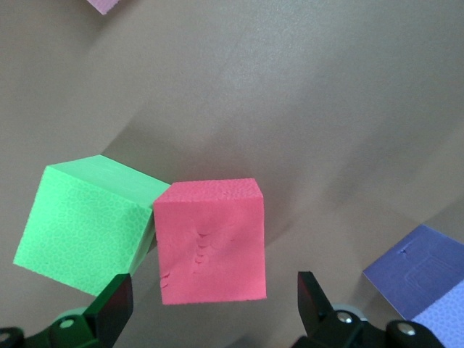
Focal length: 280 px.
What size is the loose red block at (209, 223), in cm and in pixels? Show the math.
Actual size ≈ 7.7 cm
Edge pixels: (207, 181), (214, 301)
Size in pixels = √((214 − 207)² + (301 − 181)²) = 120 px
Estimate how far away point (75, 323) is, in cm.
10.2
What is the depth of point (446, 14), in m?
0.19
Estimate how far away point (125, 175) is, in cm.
18.5
